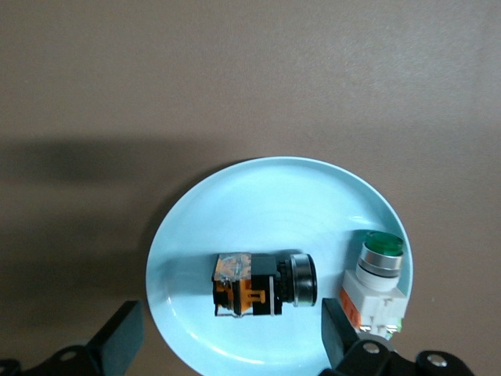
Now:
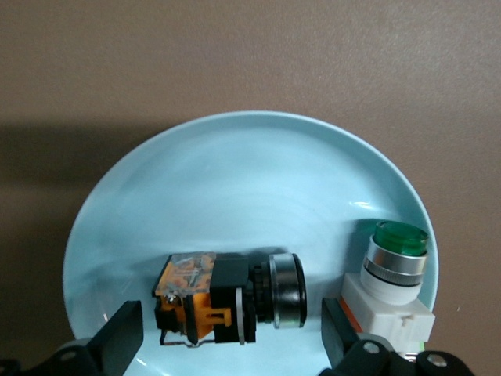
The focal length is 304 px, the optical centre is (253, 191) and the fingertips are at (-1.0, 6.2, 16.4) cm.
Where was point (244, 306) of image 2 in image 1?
[274, 289]
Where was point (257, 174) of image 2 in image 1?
[281, 197]
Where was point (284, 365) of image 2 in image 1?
[300, 336]
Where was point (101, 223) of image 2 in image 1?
[171, 231]
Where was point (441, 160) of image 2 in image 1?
[415, 188]
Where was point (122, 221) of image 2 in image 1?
[185, 229]
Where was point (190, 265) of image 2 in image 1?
[233, 261]
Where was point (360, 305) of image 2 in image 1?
[355, 292]
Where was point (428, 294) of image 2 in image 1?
[405, 285]
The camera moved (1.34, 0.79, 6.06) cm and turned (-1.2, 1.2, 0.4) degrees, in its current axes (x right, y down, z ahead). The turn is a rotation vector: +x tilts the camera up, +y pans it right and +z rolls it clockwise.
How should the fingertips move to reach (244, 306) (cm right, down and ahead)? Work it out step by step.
Same point in image 1: (274, 289)
Lens distortion: small
Without the rotation = (274, 289) rotated by (1.2, -1.2, -0.4) degrees = (268, 282)
Disparity in x = 268 - 244 = 24 px
Pixels from centre = 268 - 253 = 15 px
Depth = (focal length × move right - pixels from centre × move ahead) / disparity = (304 × 1.34 - 15 × 6.06) / 24 = (407.36 - 90.9) / 24 = 316.46 / 24 = 13.2 cm
Right of the camera = (x - centre x) × depth / focal length = (244 - 253) × 13.2 / 304 = -0.4 cm
Down from the camera = (y - centre y) × depth / focal length = (306 - 191) × 13.2 / 304 = 5.0 cm
Offset = (right, down, depth) - fingertips = (-0.4, 5.0, 13.2) - (-1.0, 6.2, 16.4) = (0.6, -1.2, -3.2) cm
If I closed now, would that point be between the fingertips? maybe
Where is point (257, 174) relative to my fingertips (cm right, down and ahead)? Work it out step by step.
Same point in image 1: (281, 197)
Lens distortion: small
Without the rotation = (281, 197) rotated by (1.2, -1.2, -0.4) degrees = (275, 190)
Disparity in x = 275 - 257 = 18 px
Pixels from centre = 275 - 253 = 22 px
Depth = (focal length × move right - pixels from centre × move ahead) / disparity = (304 × 1.34 - 22 × 6.06) / 18 = (407.36 - 133.32) / 18 = 274.04 / 18 = 15.2 cm
Right of the camera = (x - centre x) × depth / focal length = (257 - 253) × 15.2 / 304 = 0.2 cm
Down from the camera = (y - centre y) × depth / focal length = (174 - 191) × 15.2 / 304 = -0.8 cm
Offset = (right, down, depth) - fingertips = (0.2, -0.8, 15.2) - (-1.0, 6.2, 16.4) = (1.2, -7.0, -1.2) cm
If I closed now, would that point be between the fingertips? no
